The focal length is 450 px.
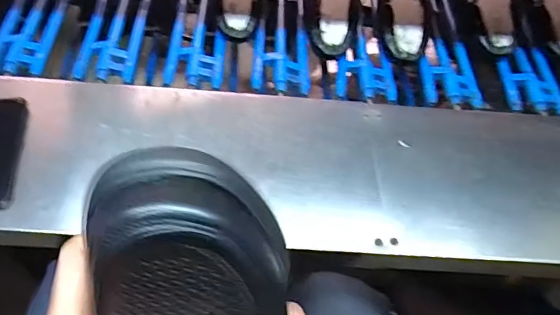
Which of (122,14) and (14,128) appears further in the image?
(122,14)

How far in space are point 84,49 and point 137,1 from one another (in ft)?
0.490

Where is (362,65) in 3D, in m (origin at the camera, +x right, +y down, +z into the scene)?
(0.140, -0.159, 0.776)

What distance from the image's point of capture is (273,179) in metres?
0.583

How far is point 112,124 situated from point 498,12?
0.671 m

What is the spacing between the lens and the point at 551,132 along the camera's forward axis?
2.320 ft

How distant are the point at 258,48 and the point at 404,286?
788mm

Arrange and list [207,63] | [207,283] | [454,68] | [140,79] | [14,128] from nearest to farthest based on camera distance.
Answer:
[207,283] < [14,128] < [207,63] < [454,68] < [140,79]

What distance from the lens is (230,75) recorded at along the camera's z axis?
1.007m

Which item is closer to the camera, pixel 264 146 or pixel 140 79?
pixel 264 146

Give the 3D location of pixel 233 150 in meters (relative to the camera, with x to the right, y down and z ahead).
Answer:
(-0.063, -0.010, 0.601)

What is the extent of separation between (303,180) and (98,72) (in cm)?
36.8

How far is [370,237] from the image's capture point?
572 mm

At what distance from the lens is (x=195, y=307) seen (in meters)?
0.190

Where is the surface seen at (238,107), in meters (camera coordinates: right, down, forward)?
(-0.061, -0.072, 0.644)

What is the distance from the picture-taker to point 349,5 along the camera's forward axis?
0.772 m

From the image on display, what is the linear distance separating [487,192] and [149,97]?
49.0cm

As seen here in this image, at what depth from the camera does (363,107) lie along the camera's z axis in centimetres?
67.5

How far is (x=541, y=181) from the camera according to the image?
2.160 ft

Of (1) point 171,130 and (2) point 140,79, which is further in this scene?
(2) point 140,79

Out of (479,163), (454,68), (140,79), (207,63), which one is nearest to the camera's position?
(479,163)

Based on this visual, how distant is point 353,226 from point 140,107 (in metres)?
0.332

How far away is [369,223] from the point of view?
0.580 metres
